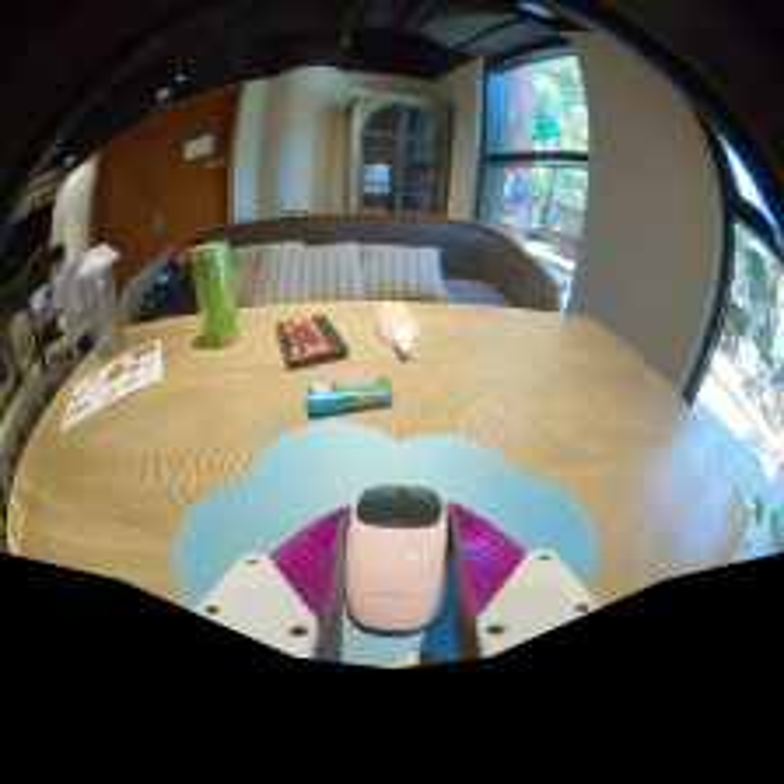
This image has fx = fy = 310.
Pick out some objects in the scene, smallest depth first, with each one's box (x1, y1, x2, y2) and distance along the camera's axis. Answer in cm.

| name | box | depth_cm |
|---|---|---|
| blue cloud-shaped mat | [172, 420, 595, 665] | 23.1 |
| green and blue box | [308, 374, 392, 416] | 28.7 |
| green cylindrical can | [189, 242, 242, 346] | 32.8 |
| black and red cassette | [276, 315, 350, 371] | 38.3 |
| white bottle | [374, 301, 420, 360] | 42.0 |
| striped cushion | [259, 242, 364, 304] | 107.6 |
| striped cushion | [360, 245, 452, 301] | 114.5 |
| striped cushion | [231, 242, 304, 308] | 115.2 |
| brown sofa | [119, 214, 556, 322] | 133.9 |
| glass door cabinet | [346, 94, 448, 217] | 194.1 |

